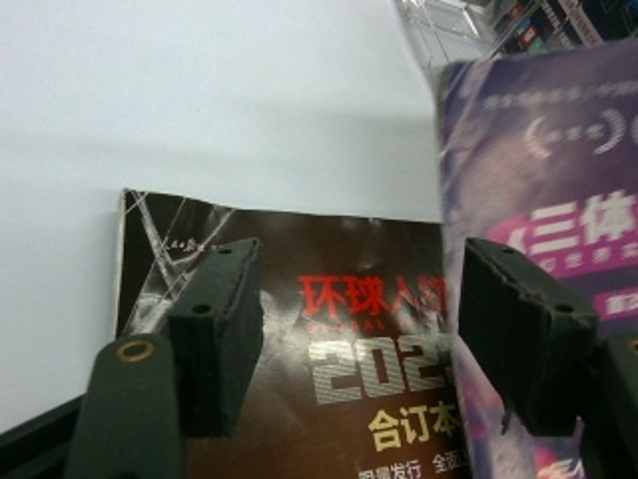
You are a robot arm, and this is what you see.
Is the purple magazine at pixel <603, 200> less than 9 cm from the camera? no
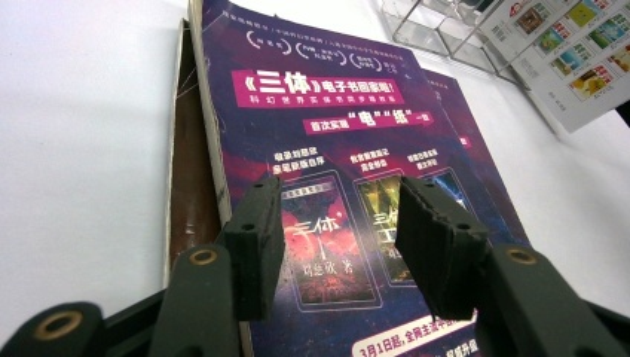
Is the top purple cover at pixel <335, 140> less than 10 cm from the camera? no
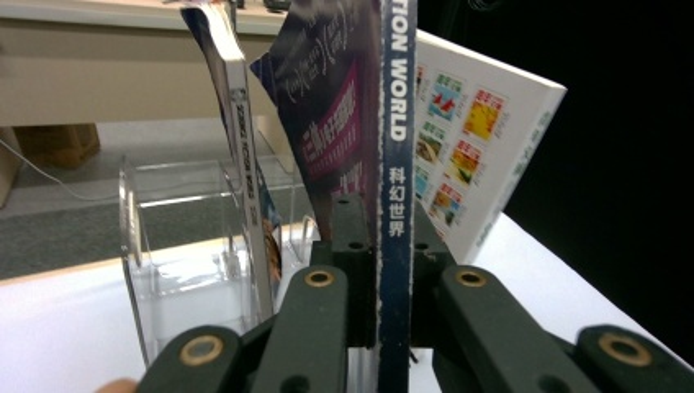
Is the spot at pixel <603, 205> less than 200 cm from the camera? yes
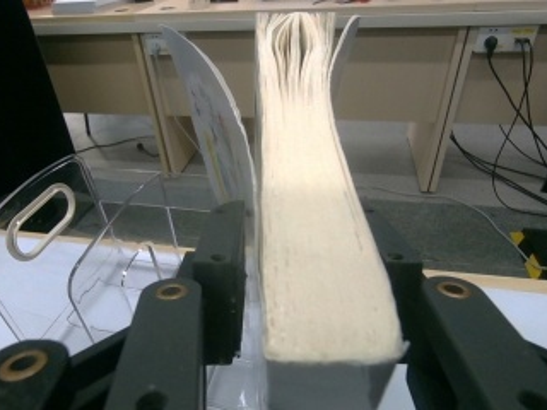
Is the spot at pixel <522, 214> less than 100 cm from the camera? no
